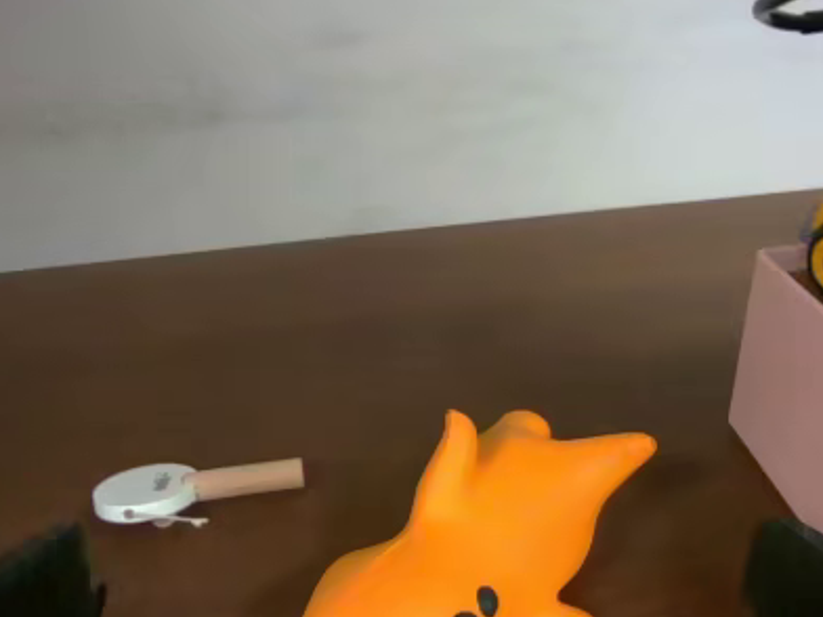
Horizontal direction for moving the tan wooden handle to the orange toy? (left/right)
Right

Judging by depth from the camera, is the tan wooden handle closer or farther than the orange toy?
Farther

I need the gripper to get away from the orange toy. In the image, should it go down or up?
Up

